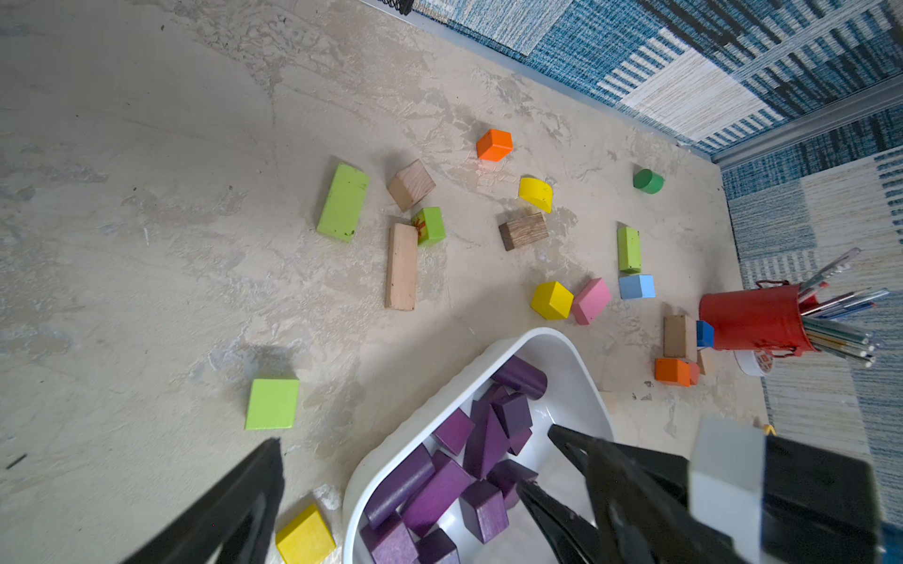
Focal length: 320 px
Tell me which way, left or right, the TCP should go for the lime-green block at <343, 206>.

left

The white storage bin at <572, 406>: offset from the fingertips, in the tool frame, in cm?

right 14.0 centimetres / down 17.2 centimetres / forward 16.9 centimetres

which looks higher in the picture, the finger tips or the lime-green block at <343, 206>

the lime-green block at <343, 206>

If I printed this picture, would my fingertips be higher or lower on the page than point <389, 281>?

lower

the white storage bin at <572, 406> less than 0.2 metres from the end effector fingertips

no

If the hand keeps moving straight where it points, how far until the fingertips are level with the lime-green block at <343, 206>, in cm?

~20.2 centimetres

